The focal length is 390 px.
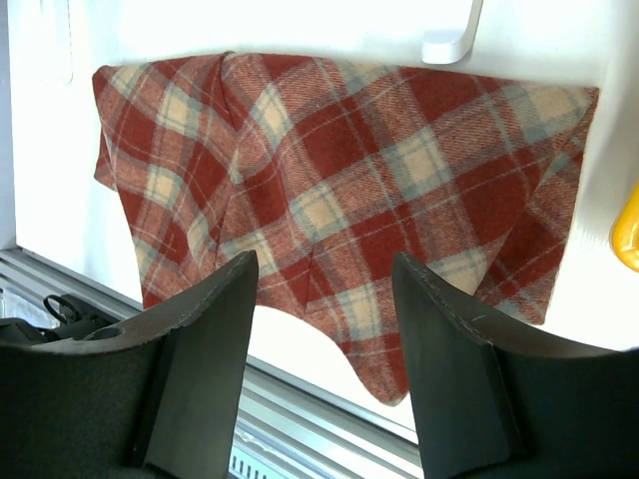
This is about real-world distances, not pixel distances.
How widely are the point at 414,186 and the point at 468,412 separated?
214 mm

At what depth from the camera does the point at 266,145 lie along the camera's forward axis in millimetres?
338

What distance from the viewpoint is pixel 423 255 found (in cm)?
27.8

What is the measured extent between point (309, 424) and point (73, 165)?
481 millimetres

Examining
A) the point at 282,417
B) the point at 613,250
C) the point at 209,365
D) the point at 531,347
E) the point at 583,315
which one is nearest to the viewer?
the point at 531,347

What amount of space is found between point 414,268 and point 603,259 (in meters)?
0.20

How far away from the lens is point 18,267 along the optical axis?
2.119 feet

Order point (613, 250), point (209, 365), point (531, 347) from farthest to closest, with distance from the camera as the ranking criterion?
point (613, 250), point (209, 365), point (531, 347)

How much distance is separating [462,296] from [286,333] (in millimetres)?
323

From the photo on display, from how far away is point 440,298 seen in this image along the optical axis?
0.10 m

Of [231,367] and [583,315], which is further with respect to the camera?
[583,315]

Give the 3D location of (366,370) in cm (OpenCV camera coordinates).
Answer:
(3.9, 10.6, 31.0)

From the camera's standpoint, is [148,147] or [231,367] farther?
[148,147]

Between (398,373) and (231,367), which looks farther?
(398,373)

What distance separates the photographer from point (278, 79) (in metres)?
0.31

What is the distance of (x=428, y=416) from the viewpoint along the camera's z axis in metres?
0.10

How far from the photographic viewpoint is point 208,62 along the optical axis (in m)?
0.34

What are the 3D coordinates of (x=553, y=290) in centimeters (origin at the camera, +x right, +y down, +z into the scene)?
(16.4, 3.7, 26.9)

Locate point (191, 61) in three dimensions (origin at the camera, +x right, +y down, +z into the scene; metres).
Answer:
(-0.116, -0.161, 0.358)

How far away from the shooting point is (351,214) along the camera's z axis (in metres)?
0.30

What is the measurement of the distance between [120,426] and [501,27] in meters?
0.31

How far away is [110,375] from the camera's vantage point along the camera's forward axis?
56mm

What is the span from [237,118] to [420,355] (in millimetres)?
293
